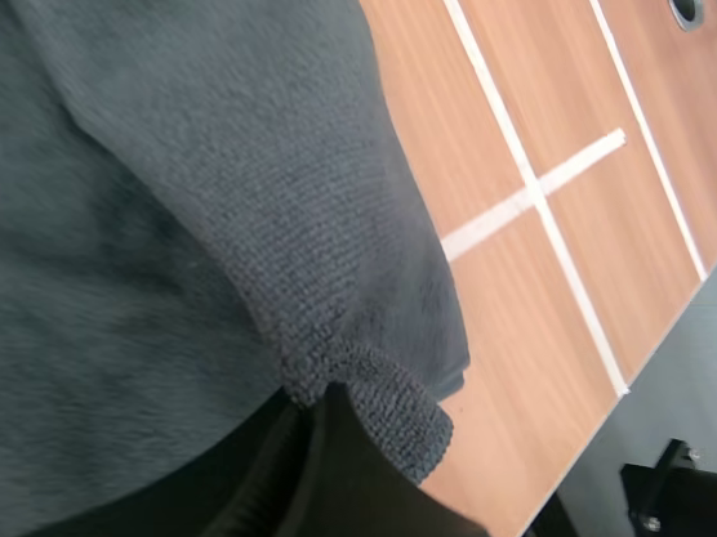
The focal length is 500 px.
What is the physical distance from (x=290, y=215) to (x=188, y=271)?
48 mm

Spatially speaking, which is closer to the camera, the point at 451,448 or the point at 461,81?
the point at 451,448

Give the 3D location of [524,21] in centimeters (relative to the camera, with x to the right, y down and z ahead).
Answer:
(10.9, -16.3, 32.7)

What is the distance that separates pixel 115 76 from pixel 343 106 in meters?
0.073

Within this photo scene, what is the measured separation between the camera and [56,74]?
0.155 m

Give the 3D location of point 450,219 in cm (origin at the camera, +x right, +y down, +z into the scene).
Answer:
(4.8, -2.5, 26.1)

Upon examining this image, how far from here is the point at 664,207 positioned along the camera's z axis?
39.0cm

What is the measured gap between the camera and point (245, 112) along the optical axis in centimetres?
16.1

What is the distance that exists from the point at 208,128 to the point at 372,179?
0.056m

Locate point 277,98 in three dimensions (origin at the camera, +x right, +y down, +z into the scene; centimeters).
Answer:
(-2.6, -5.6, 16.6)

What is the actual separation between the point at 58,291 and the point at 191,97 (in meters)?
0.073

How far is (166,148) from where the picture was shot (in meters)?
0.153

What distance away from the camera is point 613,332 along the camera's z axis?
323 mm

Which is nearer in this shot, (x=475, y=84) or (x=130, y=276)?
(x=130, y=276)

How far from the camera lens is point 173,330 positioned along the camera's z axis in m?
0.171

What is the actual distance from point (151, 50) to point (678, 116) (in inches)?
17.46

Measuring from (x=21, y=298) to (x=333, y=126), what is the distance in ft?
0.363

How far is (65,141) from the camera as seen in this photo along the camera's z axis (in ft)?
0.528

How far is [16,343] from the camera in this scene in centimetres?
14.7

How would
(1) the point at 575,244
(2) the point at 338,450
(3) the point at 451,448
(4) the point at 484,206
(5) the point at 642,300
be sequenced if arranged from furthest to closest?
(5) the point at 642,300, (1) the point at 575,244, (4) the point at 484,206, (3) the point at 451,448, (2) the point at 338,450

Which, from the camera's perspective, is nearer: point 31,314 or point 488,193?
point 31,314

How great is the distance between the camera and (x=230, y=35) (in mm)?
169

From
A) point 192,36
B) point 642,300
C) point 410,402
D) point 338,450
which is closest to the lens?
point 338,450
